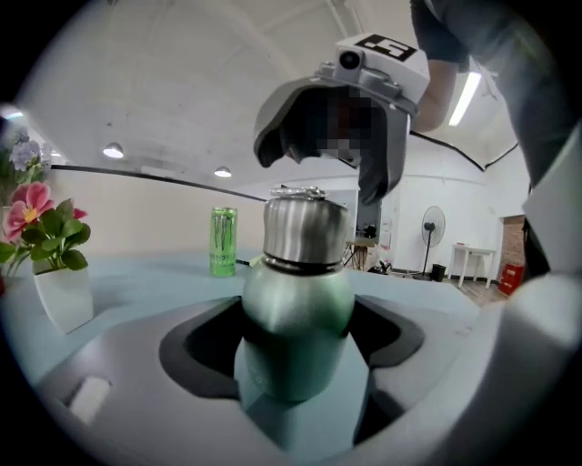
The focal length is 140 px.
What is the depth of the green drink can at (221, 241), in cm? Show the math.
True size ≈ 5.1 cm
Opposite edges: (210, 241), (236, 242)
Size in the image = √((236 - 210)² + (242 - 241)²) = 26 px
Depth = focal length · true size / size in the image = 140 · 5.1 / 26 = 27.5 cm
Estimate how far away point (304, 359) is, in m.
0.071
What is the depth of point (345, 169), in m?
3.158
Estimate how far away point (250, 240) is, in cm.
71.9
